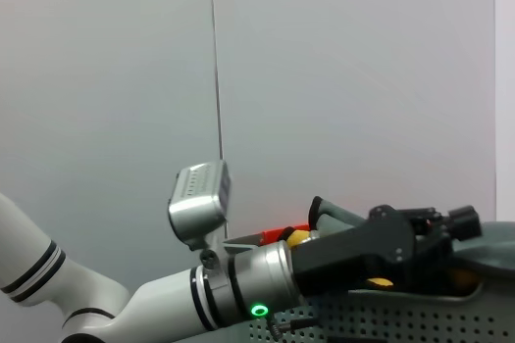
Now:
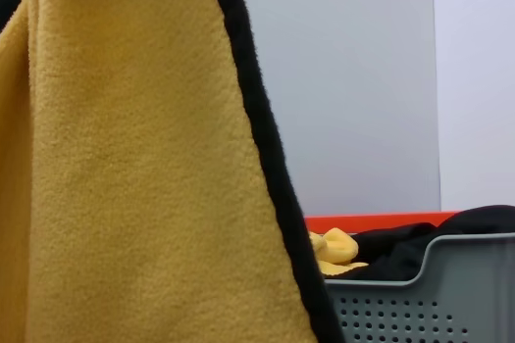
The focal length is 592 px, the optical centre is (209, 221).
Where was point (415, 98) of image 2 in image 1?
[473, 105]
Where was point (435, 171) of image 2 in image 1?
[491, 180]
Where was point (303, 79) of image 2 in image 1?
[359, 86]
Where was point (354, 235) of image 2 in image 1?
hidden
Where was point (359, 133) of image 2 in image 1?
[414, 140]
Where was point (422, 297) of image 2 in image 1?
[478, 313]
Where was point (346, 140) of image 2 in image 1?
[401, 147]
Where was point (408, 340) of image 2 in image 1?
out of view
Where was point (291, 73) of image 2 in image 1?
[347, 80]
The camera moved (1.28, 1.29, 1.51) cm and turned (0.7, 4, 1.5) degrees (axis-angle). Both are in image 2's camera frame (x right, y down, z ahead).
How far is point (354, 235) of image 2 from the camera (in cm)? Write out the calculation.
Same point in image 1: hidden, so can't triangulate
Estimated depth: about 73.0 cm
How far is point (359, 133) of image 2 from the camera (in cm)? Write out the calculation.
Same point in image 1: (414, 140)
Lens distortion: small
Corrected for the turn = (414, 140) rotated by (-0.7, -4, -1.5) degrees = (366, 144)
Parallax in y = 144 - 133 = 11 px
Pixels from centre = 144 - 221 = -77 px
Depth = (focal length * move down - pixels from centre * move ahead) / parallax = (592 * 1.29 - (-77) * 1.51) / 11 = (763.68 - (-116.27)) / 11 = 879.95 / 11 = 80.0 cm
